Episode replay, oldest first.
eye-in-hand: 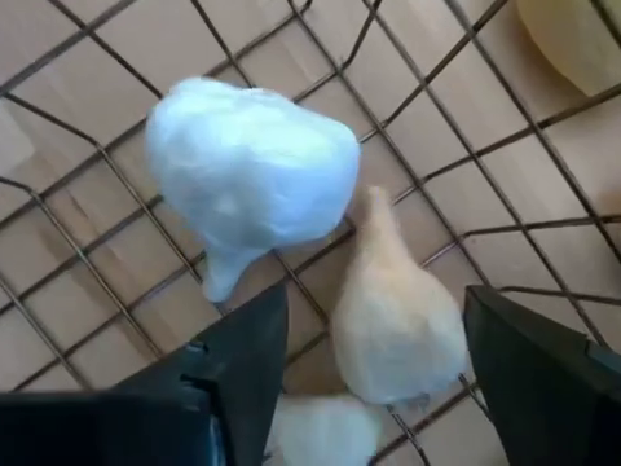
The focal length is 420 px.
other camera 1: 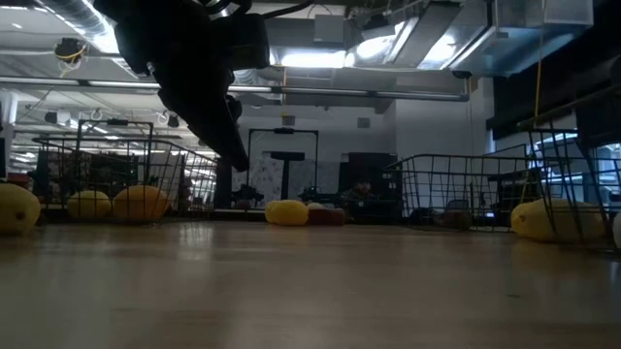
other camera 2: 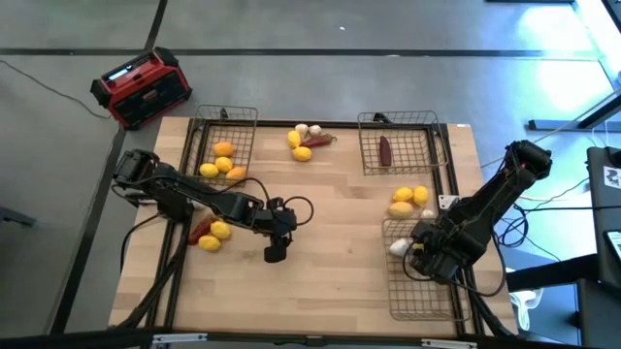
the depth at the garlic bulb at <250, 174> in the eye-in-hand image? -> about 9.9cm
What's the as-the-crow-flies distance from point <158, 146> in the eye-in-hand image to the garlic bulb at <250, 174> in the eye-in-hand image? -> about 2.5cm
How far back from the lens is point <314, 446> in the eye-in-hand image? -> about 14.1cm
